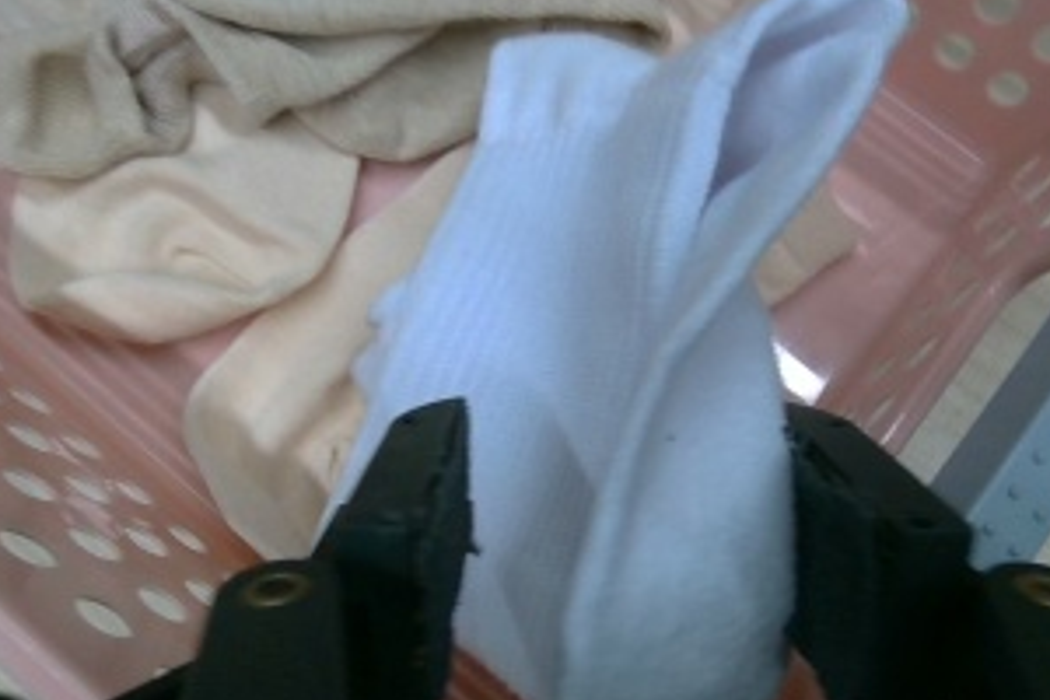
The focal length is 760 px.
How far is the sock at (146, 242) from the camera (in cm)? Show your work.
Real size ≈ 7.7 cm
Edges: (26, 305), (331, 147)
Apparent size = √((331 − 26)² + (305 − 147)²) = 343 px
Distance from the camera = focal length × real size ÷ apparent size = 760 × 7.7 ÷ 343 = 17.1 cm
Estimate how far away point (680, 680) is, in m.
0.082
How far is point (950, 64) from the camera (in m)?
0.177
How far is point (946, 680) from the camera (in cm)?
7.1
